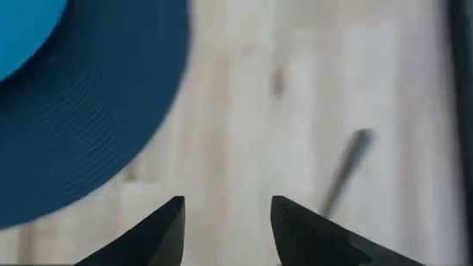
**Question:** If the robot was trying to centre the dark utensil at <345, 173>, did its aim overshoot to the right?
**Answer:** No.

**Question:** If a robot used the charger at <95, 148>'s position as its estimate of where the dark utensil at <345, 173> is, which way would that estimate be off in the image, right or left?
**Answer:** Left.

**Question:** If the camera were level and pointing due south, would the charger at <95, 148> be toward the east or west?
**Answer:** East.

